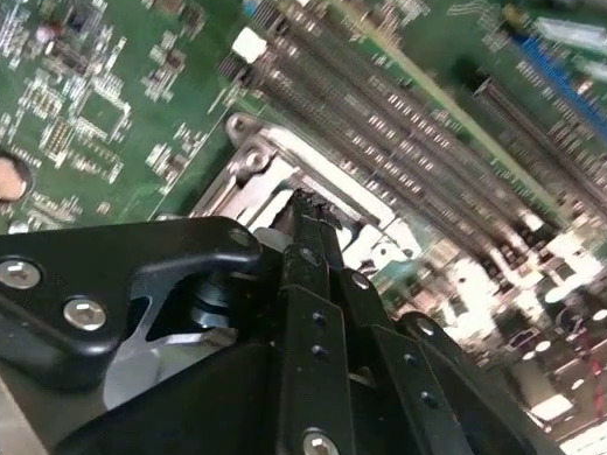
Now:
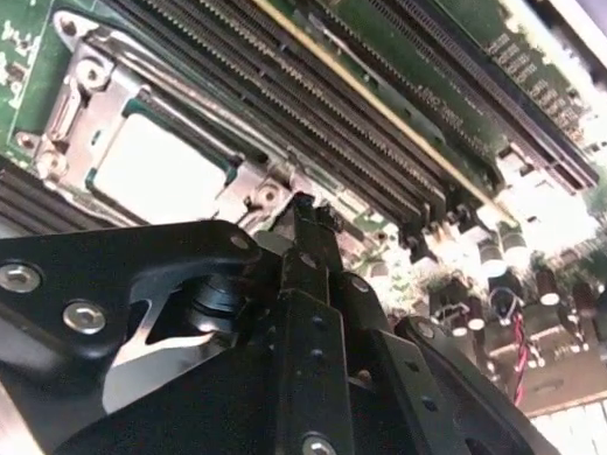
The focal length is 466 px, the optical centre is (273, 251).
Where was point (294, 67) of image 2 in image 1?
[416, 149]
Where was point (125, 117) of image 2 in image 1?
[275, 194]
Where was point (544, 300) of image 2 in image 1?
[596, 316]
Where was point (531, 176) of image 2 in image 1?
[579, 218]
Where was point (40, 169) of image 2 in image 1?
hidden
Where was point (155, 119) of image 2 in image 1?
hidden
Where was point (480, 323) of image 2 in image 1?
[546, 345]
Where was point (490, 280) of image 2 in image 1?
[548, 307]
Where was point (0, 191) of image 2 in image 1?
hidden
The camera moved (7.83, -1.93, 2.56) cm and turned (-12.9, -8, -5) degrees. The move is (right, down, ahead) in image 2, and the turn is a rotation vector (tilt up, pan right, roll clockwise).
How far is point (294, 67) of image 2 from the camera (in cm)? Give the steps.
In image 1: (416, 149)
Lens distortion: small
Without the rotation = (416, 149) rotated by (12.9, 8, 5) degrees = (521, 40)
Parallax in x = 521 - 294 = 227 px
Pixels from centre = 521 - 273 = 248 px
Depth = (focal length × move right - pixels from centre × move ahead) / parallax = (466 × 7.83 - 248 × 2.56) / 227 = (3648.78 - 634.88) / 227 = 3013.9 / 227 = 13.3 cm
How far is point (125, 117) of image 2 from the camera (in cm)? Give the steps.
In image 1: (275, 194)
Lens distortion: small
Without the rotation = (275, 194) rotated by (12.9, 8, 5) degrees = (353, 85)
Parallax in x = 353 - 125 = 228 px
Pixels from centre = 353 - 273 = 80 px
Depth = (focal length × move right - pixels from centre × move ahead) / parallax = (466 × 7.83 - 80 × 2.56) / 228 = (3648.78 - 204.8) / 228 = 3443.98 / 228 = 15.1 cm
